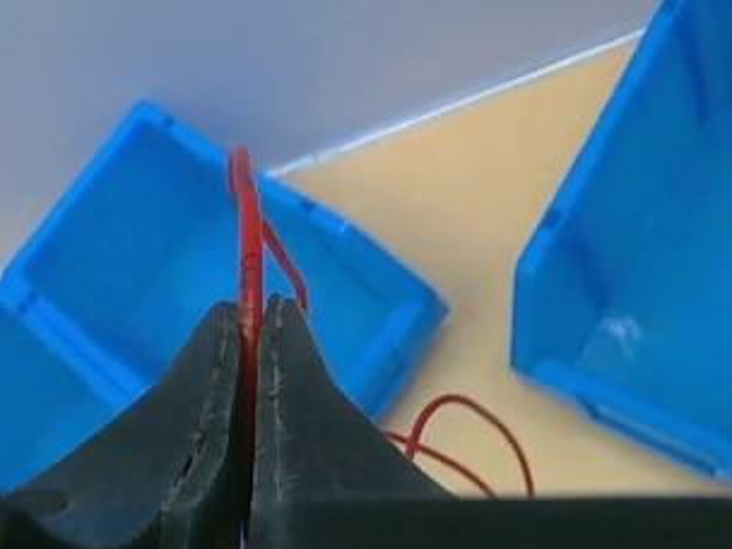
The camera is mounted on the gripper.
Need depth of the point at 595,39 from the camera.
It's roughly 64.2 centimetres from the lens.
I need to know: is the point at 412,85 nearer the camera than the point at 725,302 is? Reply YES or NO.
NO
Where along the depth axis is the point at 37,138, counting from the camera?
The depth is 64.2 centimetres.
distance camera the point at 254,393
It's about 10.8 centimetres away.
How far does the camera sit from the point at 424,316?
Roughly 55.0 centimetres.
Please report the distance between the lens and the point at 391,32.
Around 60.9 centimetres.
